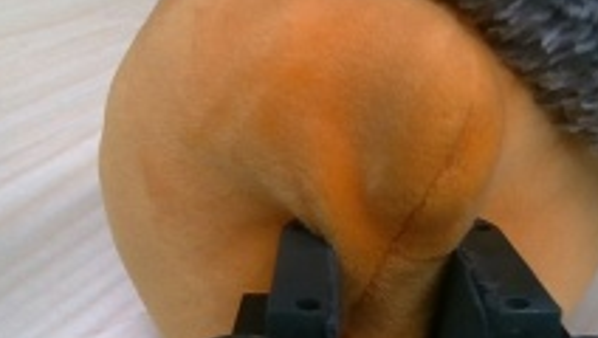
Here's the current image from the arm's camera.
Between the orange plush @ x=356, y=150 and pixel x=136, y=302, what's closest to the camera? orange plush @ x=356, y=150
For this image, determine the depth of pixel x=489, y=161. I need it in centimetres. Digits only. 8.2
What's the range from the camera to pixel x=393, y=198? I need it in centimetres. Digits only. 8.4
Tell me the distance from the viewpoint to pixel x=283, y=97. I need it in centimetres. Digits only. 8.4
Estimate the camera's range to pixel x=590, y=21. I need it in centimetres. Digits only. 9.1
